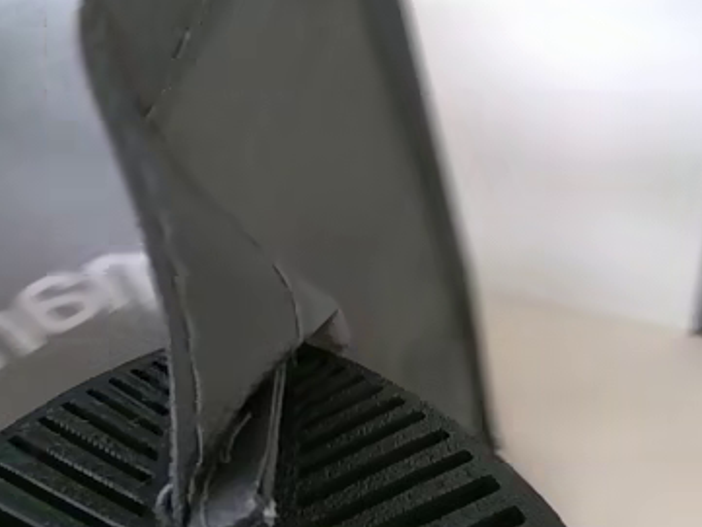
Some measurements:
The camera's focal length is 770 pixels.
Question: Between the surface at (483,234) and the surface at (564,316), what's the distance? Write numbers in words.
Answer: three inches

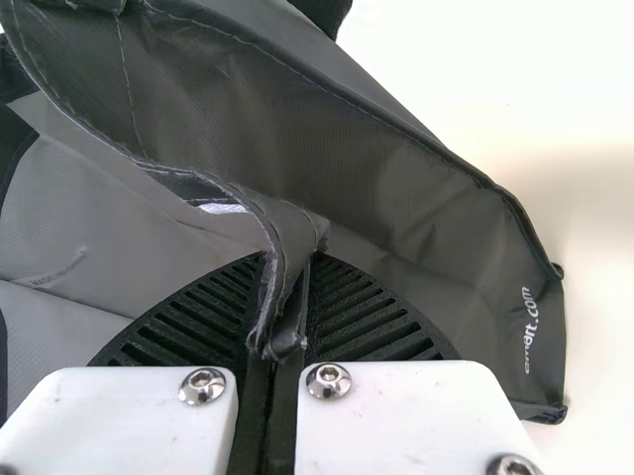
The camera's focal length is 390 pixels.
Question: Between the surface at (567,258) and the surface at (430,61), what's the distance? Write numbers in words.
Answer: ten inches

